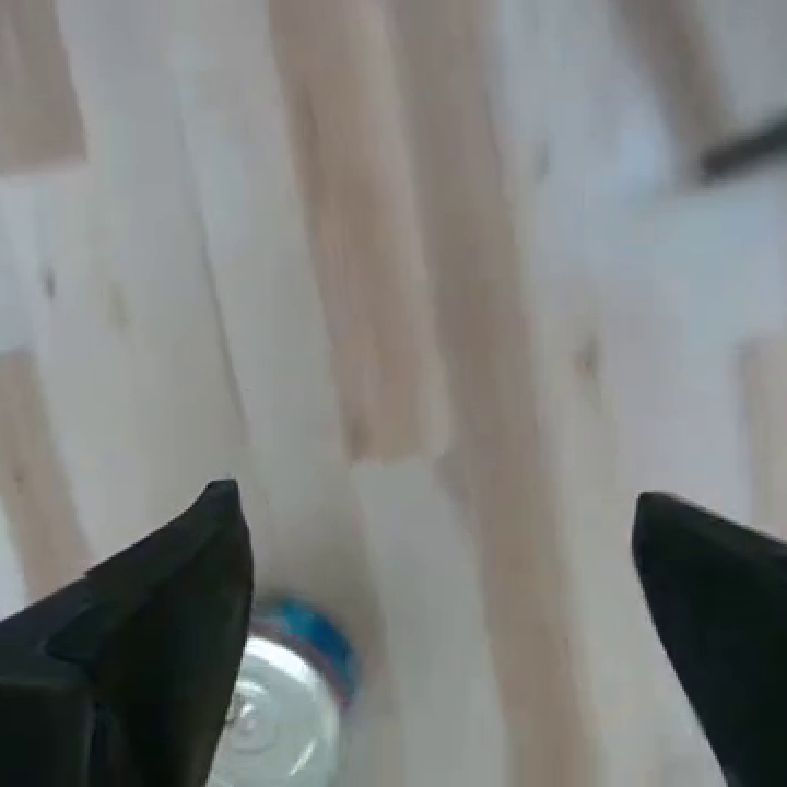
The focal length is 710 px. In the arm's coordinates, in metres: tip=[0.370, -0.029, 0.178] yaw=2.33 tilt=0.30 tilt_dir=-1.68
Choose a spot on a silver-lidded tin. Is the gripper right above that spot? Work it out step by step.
Silver-lidded tin: at (269, 683)
Spot straight below the gripper: (502, 389)
Error right in the picture ≈ -0.087 m
Error up in the picture ≈ -0.117 m
Picture right, in the arm's axes = (cos(yaw), sin(yaw)) = (cos(2.33), sin(2.33)) = (-0.688, 0.725)
Picture up, in the arm's axes = (-sin(yaw), cos(yaw)) = (-0.725, -0.688)
Move = error right · picture right + error up · picture up = -0.087 · (-0.688, 0.725) + (-0.117) · (-0.725, -0.688) = (0.145, 0.017) m
Target = tip + move = (0.370, -0.029) + (0.145, 0.017) = (0.515, -0.012) m
Distance to move = √(0.145² + 0.017²) = 0.146 m
Lined up (within 0.02 m)? 0.146 ≥ 0.02, so no
